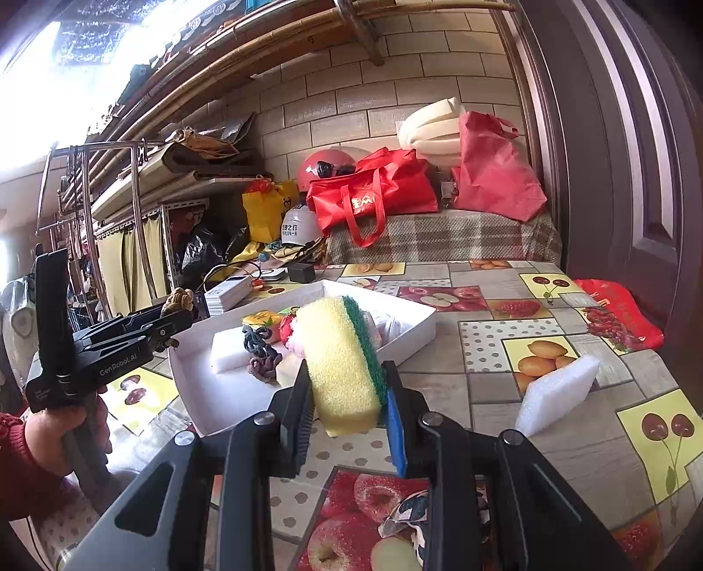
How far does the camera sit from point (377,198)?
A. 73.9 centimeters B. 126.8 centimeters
A

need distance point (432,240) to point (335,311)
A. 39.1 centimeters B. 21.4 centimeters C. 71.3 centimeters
C

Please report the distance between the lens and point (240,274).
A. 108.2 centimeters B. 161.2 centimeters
A

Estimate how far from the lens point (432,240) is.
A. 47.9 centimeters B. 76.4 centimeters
B

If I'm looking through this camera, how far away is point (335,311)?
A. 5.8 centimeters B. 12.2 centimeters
B

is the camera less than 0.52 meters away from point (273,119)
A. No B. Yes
A

